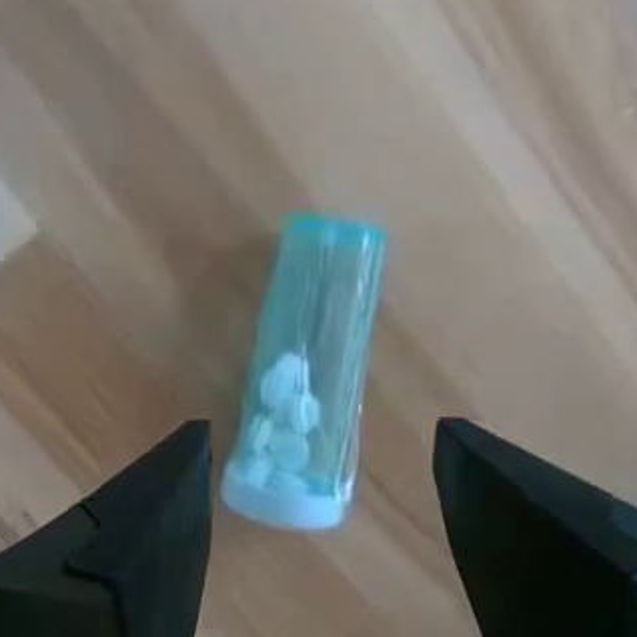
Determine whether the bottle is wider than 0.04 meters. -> No
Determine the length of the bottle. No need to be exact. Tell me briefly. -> Along its longest axis, the bottle measures 0.07 meters.
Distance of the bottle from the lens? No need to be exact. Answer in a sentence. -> The camera's distance to the bottle comes out to 0.14 meters.
